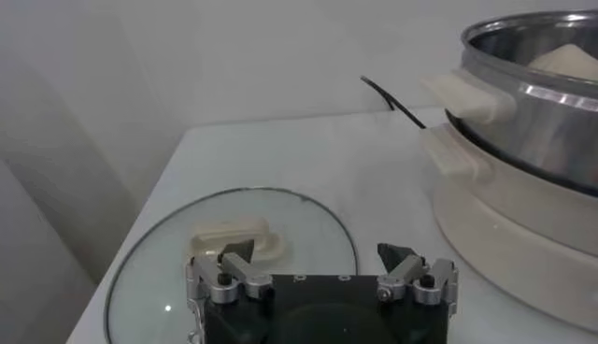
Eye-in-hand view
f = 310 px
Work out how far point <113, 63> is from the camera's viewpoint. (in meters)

I'd estimate 0.587 meters.

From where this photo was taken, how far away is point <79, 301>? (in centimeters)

That's 68.8 centimeters.

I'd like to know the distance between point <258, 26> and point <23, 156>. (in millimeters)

approx 603 millimeters

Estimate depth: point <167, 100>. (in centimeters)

Maybe 63.6 centimeters.

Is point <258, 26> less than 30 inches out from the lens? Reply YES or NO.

YES

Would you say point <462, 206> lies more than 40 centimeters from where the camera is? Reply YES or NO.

NO

